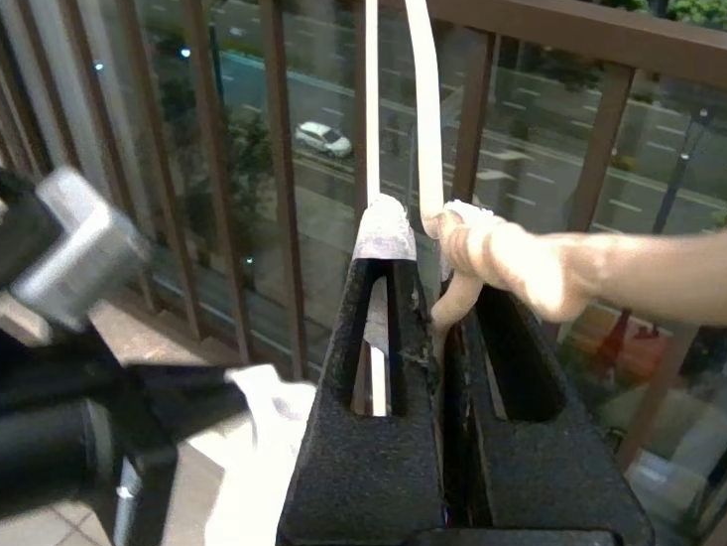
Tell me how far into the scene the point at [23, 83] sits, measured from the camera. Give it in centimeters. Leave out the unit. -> 119.9
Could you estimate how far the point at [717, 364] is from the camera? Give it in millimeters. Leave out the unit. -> 640
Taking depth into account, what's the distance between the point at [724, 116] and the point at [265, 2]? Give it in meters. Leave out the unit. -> 0.482
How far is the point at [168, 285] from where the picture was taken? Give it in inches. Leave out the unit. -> 50.6
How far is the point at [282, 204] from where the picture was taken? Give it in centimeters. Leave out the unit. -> 89.5
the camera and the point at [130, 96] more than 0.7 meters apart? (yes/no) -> yes
